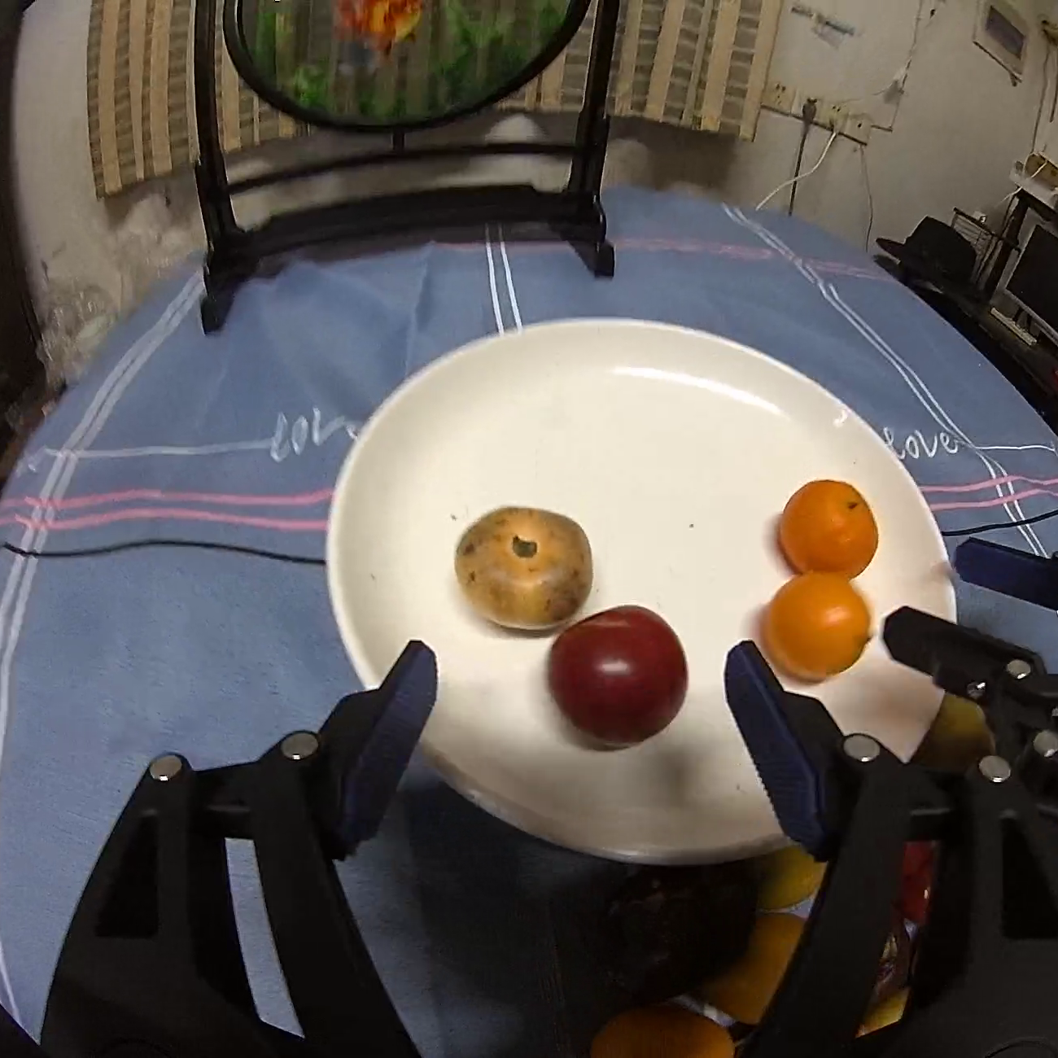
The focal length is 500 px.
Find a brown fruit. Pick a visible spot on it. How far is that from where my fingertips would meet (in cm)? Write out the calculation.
Where the fingertips would meet: at (577, 646), depth ≈ 13.1 cm
Brown fruit: at (524, 566), depth ≈ 15.6 cm
Forward = object depth − fingertip depth = 15.6 − 13.1 = 2.5 cm
Right of the fingertips ≈ -1.7 cm
Down from the fingertips ≈ -1.9 cm
Distance = √(forward² + right² + down²) = √(2.5² + (-1.7)² + (-1.9)²) = 3.6 cm
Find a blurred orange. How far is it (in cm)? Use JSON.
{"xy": [817, 623], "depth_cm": 14.8}
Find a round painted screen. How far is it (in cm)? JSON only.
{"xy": [408, 212], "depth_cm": 36.2}
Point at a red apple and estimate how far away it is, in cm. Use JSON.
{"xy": [618, 674], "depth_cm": 12.8}
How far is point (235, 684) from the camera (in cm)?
14.4
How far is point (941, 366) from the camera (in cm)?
35.7
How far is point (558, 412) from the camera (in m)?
0.243
